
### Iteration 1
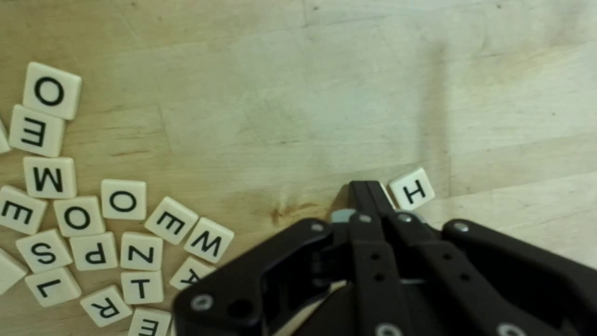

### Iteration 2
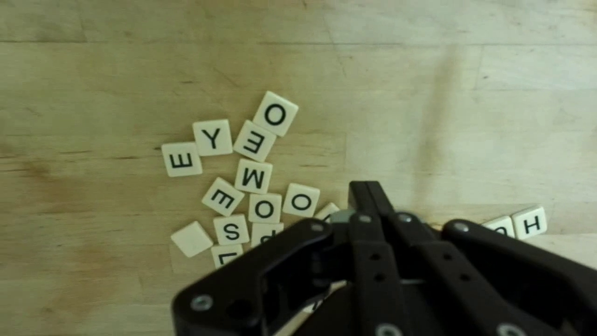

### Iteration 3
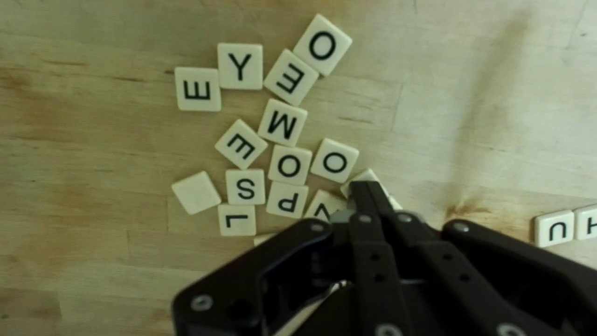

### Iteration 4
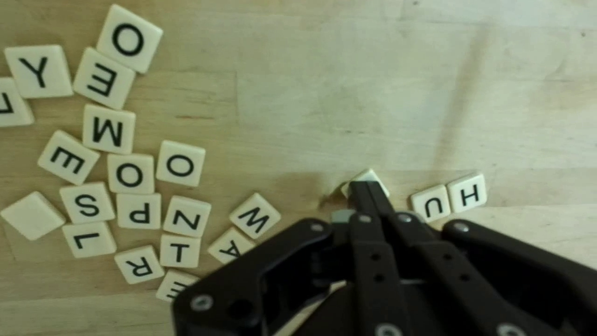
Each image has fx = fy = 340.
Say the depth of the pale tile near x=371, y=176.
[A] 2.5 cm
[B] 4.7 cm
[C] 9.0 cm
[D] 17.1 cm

[D] 17.1 cm

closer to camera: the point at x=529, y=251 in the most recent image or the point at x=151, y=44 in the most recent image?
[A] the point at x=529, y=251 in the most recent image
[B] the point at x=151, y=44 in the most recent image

[A] the point at x=529, y=251 in the most recent image

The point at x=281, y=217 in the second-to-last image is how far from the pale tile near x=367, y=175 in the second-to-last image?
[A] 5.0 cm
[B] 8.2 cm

[A] 5.0 cm

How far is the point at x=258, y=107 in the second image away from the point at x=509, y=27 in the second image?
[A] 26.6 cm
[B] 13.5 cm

[B] 13.5 cm

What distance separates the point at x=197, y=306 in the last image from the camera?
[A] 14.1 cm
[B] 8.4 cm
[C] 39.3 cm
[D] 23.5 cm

[B] 8.4 cm

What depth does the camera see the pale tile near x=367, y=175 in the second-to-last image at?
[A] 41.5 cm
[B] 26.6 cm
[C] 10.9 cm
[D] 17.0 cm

[D] 17.0 cm

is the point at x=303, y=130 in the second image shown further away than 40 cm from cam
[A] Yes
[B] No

[B] No

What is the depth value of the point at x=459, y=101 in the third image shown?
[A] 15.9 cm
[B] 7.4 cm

[A] 15.9 cm

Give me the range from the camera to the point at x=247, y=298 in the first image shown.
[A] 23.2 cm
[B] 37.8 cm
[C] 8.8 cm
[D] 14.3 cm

[C] 8.8 cm

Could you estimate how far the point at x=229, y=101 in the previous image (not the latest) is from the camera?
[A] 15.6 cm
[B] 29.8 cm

[A] 15.6 cm

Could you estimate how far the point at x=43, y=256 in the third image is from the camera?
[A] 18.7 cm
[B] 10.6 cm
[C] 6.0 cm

[A] 18.7 cm

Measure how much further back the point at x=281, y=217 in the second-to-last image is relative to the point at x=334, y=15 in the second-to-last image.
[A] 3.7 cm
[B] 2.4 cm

[A] 3.7 cm

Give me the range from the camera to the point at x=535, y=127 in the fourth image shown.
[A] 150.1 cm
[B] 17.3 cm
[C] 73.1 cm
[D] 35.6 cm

[B] 17.3 cm

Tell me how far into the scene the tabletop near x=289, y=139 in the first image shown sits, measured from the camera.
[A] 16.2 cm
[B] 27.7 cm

[A] 16.2 cm

